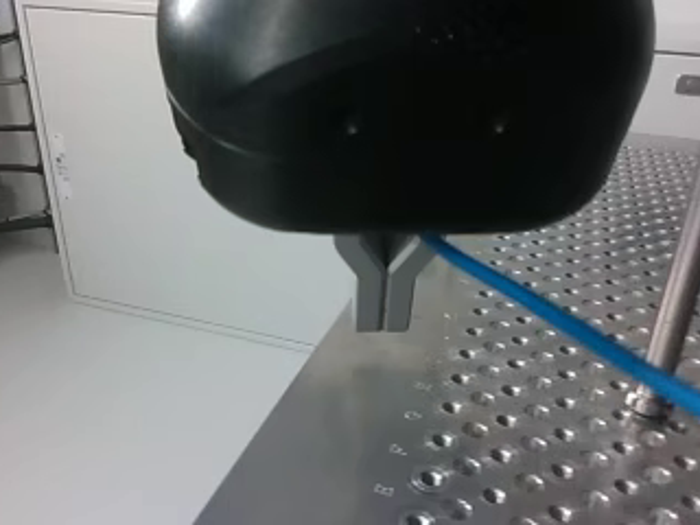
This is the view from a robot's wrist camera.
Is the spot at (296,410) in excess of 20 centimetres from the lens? yes
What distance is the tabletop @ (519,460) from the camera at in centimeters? approximately 22.5 centimetres
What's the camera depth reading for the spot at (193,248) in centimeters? approximately 147.0 centimetres
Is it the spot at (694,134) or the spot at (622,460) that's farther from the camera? the spot at (694,134)
